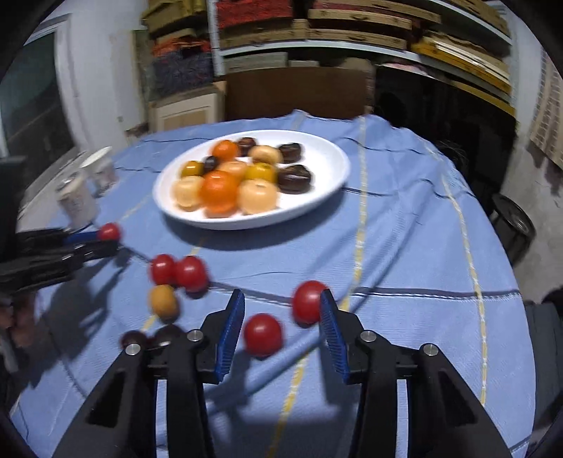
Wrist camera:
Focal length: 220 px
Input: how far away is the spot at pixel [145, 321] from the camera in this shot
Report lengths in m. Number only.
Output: 0.154
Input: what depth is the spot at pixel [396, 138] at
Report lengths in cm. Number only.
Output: 40.2
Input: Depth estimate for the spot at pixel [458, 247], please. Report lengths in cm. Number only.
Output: 17.9
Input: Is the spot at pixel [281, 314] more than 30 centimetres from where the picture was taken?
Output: No
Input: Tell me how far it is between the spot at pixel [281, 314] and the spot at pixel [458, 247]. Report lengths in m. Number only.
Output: 0.199
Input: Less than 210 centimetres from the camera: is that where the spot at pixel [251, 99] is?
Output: Yes
